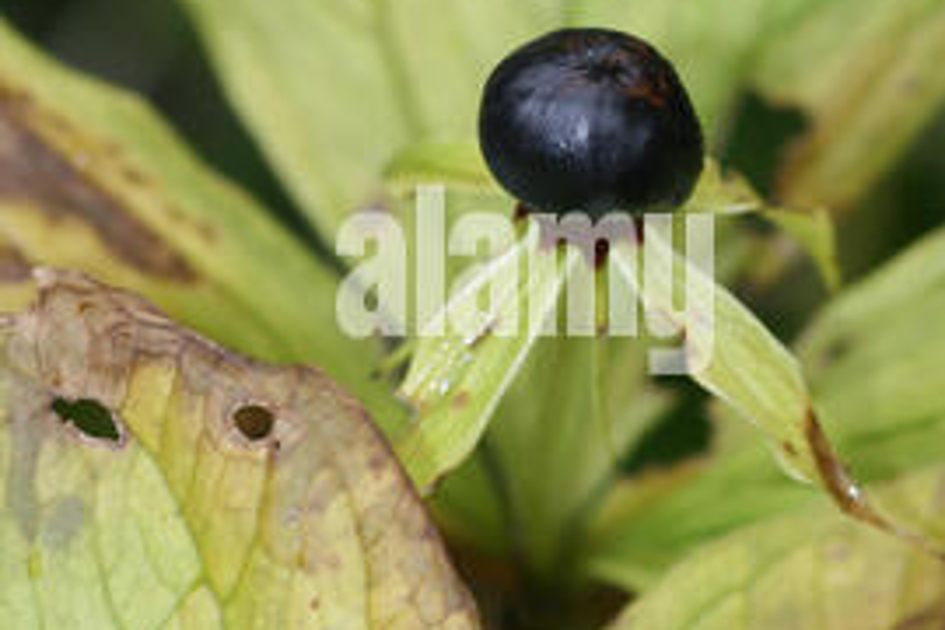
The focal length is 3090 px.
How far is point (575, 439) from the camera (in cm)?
19.1
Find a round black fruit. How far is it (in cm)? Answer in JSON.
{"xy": [589, 127], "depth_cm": 15.1}
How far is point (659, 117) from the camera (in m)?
0.152
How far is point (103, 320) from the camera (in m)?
0.154
